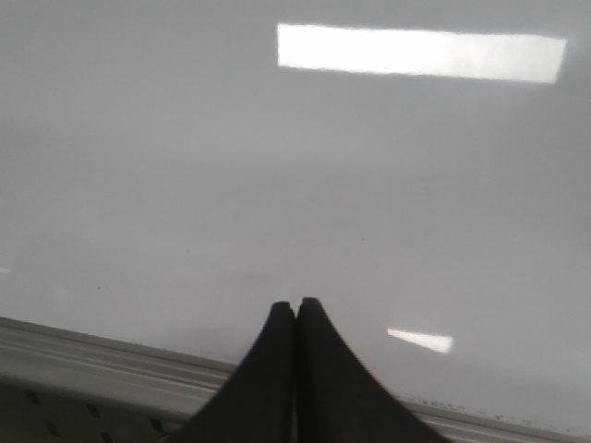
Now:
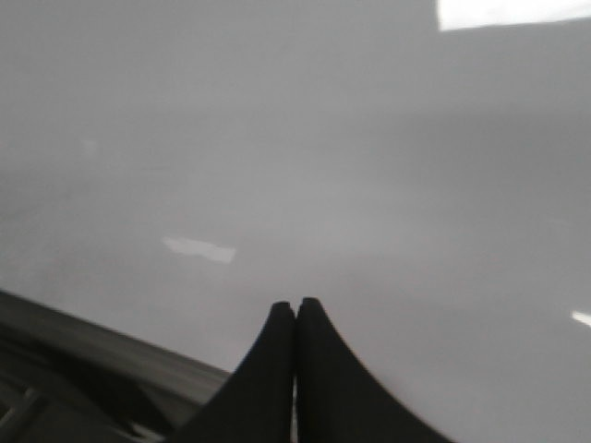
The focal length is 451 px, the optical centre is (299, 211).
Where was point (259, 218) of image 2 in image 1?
[4, 107]
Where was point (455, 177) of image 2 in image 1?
[229, 68]
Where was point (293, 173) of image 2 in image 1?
[50, 54]
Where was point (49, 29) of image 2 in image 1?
out of view
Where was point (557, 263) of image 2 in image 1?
[318, 153]
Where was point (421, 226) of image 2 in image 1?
[194, 119]
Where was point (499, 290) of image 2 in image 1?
[266, 182]
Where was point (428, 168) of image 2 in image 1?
[202, 58]
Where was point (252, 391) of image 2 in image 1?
on the gripper
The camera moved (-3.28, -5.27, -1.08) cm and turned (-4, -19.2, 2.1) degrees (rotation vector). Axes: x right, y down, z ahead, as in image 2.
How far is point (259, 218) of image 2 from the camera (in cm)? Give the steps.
Match in image 1: (4, 107)
Lens distortion: small
Corrected for the turn = (4, 107) rotated by (4, 19.2, -2.1) degrees = (180, 97)
Shift in y = 97 - 218 = -121 px
Pixels from centre = 97 - 211 = -114 px
Depth = (focal length * move down - pixels from centre * move ahead) / shift = (451 * (-5.27) - (-114) * (-1.08)) / (-121) = (-2376.77 - 123.12) / (-121) = -2499.89 / (-121) = 20.7 cm
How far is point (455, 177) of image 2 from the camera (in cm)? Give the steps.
Match in image 1: (229, 68)
Lens distortion: small
Corrected for the turn = (229, 68) rotated by (4, 19.2, -2.1) degrees = (376, 32)
Shift in y = 32 - 177 = -145 px
Pixels from centre = 32 - 211 = -179 px
Depth = (focal length * move down - pixels from centre * move ahead) / shift = (451 * (-5.27) - (-179) * (-1.08)) / (-145) = (-2376.77 - 193.32) / (-145) = -2570.09 / (-145) = 17.7 cm
